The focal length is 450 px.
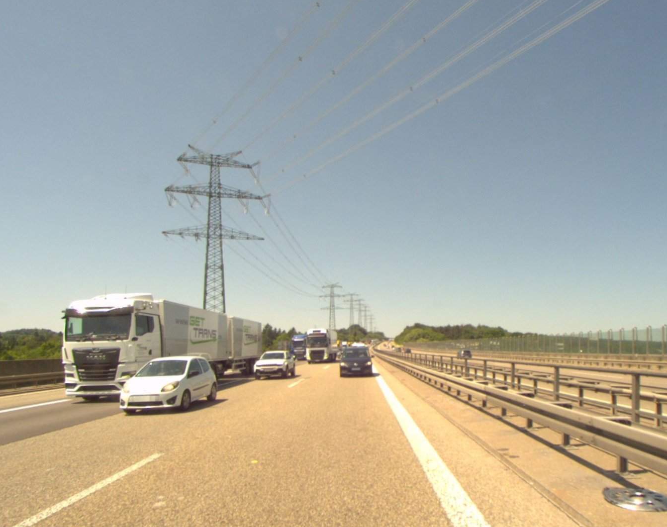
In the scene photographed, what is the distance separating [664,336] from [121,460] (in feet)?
133

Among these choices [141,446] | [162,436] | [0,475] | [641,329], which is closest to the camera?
[0,475]

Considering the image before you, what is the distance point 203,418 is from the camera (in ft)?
36.6

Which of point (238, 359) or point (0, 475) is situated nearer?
point (0, 475)

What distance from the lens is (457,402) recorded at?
11453mm

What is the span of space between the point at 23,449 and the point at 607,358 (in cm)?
4750

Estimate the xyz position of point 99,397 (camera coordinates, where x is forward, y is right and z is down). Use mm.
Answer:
(14684, -7620, 4381)

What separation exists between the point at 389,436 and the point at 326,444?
118cm

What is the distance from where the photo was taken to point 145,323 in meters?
16.1

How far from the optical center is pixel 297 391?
17.4 m

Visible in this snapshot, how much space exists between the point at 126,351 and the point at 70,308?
2.48 meters

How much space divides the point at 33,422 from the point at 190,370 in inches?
157

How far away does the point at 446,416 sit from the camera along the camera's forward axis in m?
9.36

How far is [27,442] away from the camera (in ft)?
29.0

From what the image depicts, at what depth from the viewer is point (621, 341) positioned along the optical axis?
131ft

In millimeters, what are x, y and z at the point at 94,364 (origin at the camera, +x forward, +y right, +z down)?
(14858, -7749, 3336)

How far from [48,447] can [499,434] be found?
8.22 meters

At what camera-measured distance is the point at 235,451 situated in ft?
23.4

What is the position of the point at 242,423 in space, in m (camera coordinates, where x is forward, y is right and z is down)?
(9.85, -2.05, 3.60)

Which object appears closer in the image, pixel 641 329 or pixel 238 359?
pixel 238 359

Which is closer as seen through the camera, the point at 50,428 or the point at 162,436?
the point at 162,436

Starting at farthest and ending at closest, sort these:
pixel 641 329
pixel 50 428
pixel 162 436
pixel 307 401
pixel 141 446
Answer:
1. pixel 641 329
2. pixel 307 401
3. pixel 50 428
4. pixel 162 436
5. pixel 141 446

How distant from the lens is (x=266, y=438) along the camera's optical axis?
8.14 m
